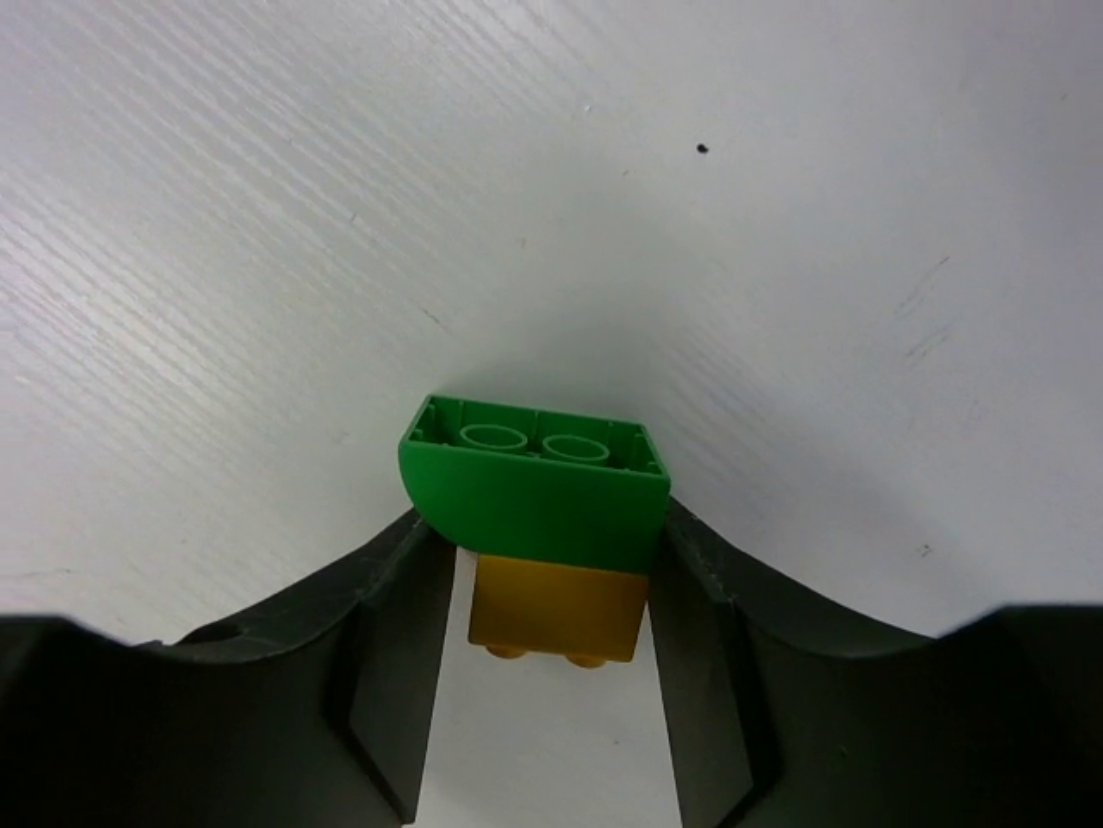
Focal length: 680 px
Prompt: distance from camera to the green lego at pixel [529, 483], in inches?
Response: It's about 5 inches away.

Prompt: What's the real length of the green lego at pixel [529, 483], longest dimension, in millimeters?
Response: Best guess, 46 millimeters.

